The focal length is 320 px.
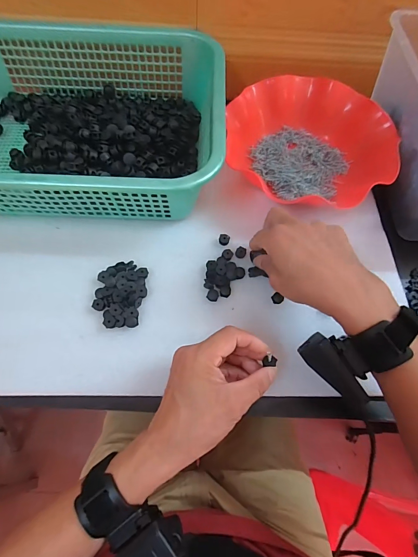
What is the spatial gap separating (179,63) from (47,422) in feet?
3.215

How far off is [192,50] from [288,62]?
0.501 ft

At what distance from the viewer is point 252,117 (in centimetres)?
46.5

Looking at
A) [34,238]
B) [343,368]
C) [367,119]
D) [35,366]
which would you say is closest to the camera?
[343,368]

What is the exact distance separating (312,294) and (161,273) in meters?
0.180

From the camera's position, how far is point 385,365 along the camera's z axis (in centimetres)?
26.9

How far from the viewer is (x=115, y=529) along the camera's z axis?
0.834 feet

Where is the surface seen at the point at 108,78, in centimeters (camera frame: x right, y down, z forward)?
(-15.6, -31.3, 50.0)

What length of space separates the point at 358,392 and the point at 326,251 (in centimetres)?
13.2

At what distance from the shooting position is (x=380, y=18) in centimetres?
44.0

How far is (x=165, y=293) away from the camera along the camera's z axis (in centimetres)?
37.7

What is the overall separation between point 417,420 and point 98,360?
30.7cm

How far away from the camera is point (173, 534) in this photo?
25.5 centimetres

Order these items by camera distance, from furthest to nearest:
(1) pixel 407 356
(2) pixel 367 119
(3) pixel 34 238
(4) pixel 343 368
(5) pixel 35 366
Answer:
1. (2) pixel 367 119
2. (3) pixel 34 238
3. (5) pixel 35 366
4. (4) pixel 343 368
5. (1) pixel 407 356

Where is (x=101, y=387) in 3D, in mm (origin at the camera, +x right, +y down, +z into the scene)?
(-113, 114, 336)

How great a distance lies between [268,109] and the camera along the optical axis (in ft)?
1.546

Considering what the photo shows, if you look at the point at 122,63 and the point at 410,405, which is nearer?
the point at 410,405

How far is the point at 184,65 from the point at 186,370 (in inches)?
17.70

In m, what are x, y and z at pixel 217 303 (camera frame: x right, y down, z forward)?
(0.010, 0.030, 0.375)

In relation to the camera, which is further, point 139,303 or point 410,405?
point 139,303

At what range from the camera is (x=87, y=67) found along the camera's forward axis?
490 mm

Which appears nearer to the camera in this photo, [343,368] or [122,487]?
[122,487]

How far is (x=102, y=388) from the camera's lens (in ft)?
1.102
